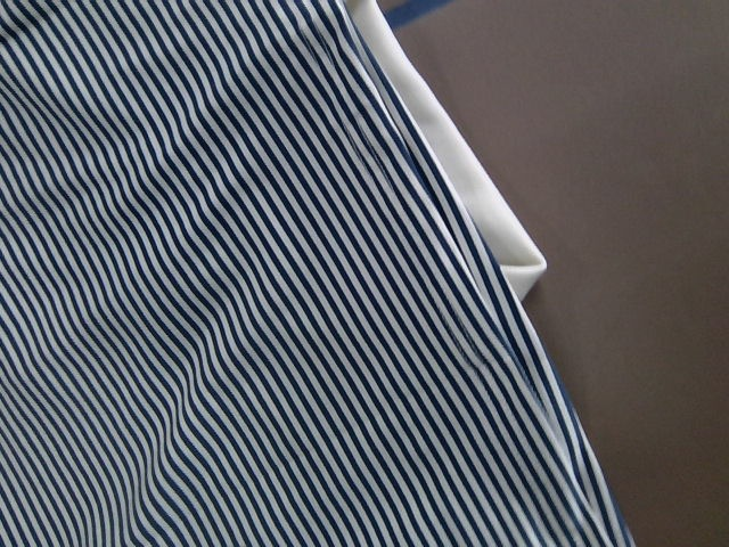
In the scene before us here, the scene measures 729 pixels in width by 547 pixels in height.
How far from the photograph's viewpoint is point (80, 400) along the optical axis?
0.908 ft

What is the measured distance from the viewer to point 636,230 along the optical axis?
0.788ft

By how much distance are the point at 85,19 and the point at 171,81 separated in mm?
57

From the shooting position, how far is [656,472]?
0.802ft

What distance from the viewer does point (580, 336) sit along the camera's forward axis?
0.807 ft

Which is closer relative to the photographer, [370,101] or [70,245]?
[370,101]

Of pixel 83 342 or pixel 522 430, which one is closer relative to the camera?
pixel 522 430

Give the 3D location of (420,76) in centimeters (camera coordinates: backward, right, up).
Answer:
(-24.4, 2.5, 9.0)

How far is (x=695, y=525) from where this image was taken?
24.3 centimetres

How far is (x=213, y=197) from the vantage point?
0.25 m

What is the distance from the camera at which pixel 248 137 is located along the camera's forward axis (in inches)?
9.95

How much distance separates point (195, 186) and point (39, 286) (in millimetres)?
101

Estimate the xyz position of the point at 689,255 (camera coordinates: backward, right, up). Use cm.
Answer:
(-23.8, 14.6, 0.7)

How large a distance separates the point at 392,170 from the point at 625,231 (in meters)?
0.11

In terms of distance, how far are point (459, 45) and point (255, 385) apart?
0.19m

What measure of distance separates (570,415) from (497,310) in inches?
2.40

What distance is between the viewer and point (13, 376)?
27.9cm

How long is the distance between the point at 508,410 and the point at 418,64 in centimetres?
16.7

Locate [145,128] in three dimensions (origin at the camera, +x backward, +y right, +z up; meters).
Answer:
(-0.261, -0.109, 0.071)

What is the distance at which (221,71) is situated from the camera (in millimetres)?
254

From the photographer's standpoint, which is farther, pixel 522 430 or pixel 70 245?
pixel 70 245
